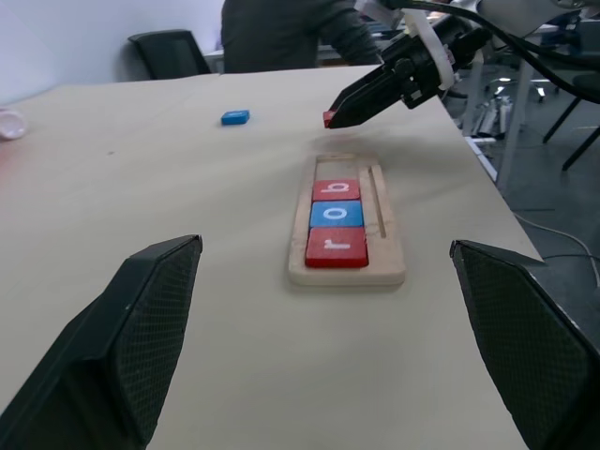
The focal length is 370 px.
- estimated depth of the spot at pixel (495, 340): 8.0 cm.
- pixel of the red block: (328, 118)
- wooden tray visible: Yes.
- blue block position in the image: (235, 116)
